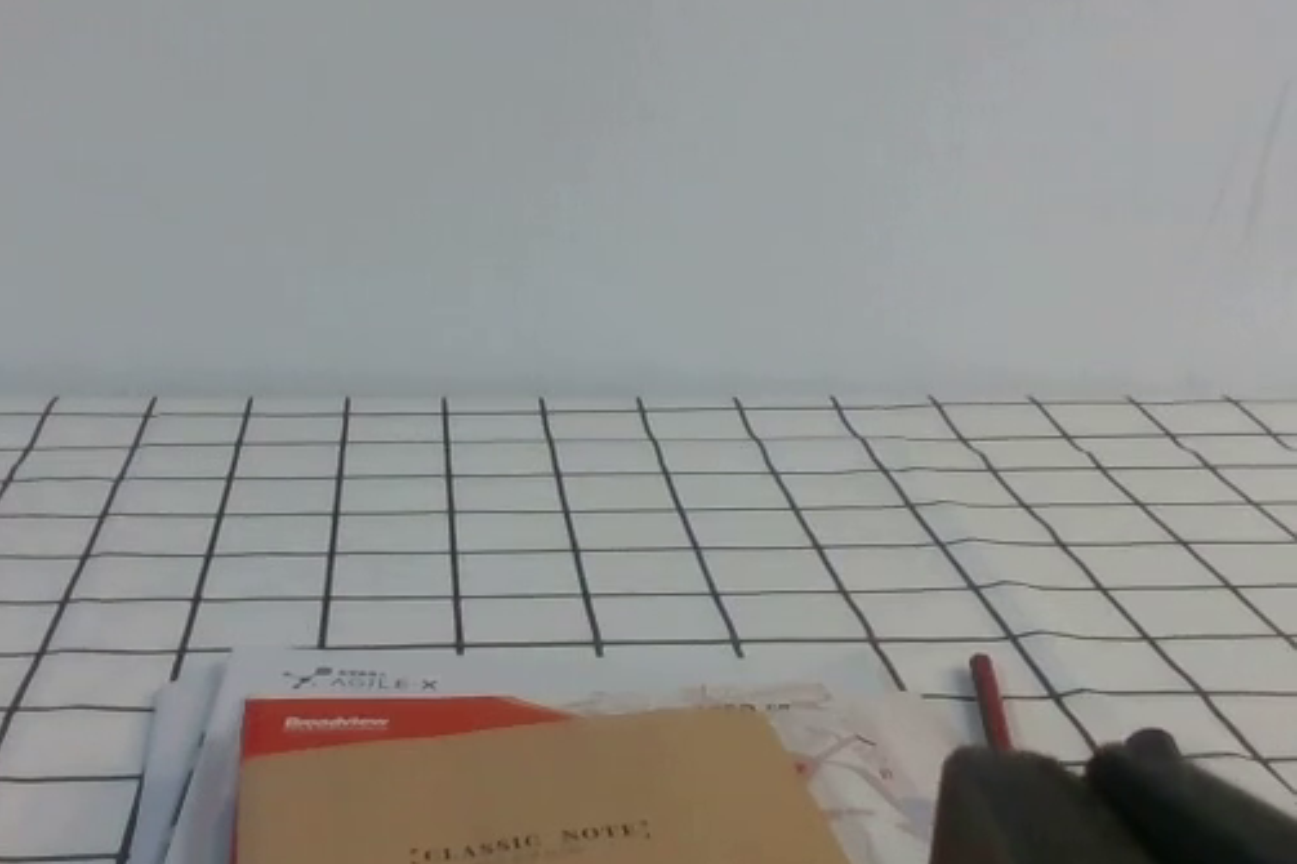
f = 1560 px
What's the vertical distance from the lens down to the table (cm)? The camera is at 25.7 cm.
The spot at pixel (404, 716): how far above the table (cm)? Its height is 2.7 cm.
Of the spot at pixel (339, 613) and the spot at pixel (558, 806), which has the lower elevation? It's the spot at pixel (339, 613).
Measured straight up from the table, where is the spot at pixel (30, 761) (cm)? Its height is 0.0 cm.
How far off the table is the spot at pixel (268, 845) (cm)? Its height is 3.3 cm.
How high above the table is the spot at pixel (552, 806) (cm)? Its height is 3.7 cm.
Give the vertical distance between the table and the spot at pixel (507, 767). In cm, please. It's 3.7 cm up.
